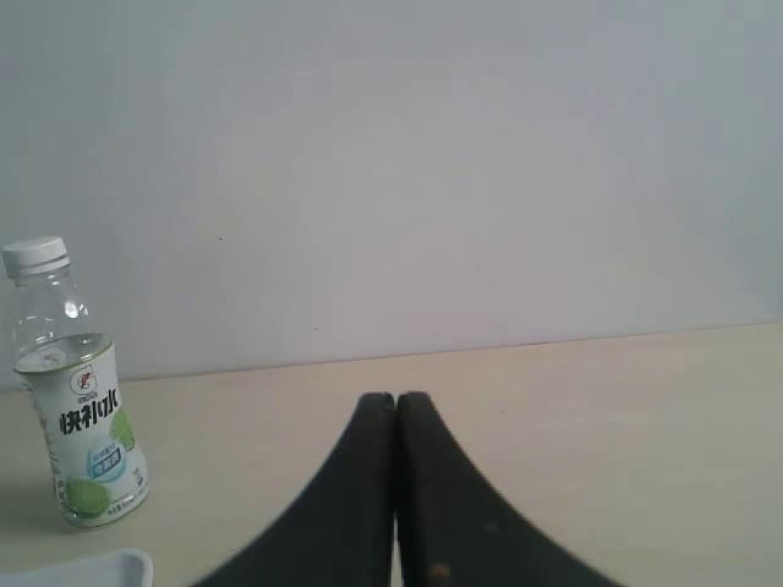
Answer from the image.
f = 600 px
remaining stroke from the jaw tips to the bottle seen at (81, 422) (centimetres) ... 28.7
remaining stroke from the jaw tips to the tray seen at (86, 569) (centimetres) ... 22.7
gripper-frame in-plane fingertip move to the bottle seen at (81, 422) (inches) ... left by 9.0, then down by 7.4
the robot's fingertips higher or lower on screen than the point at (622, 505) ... higher
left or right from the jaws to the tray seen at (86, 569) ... left
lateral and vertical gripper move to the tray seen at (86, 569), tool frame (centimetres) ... left by 21.1, then down by 26.9
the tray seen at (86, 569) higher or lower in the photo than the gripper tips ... lower
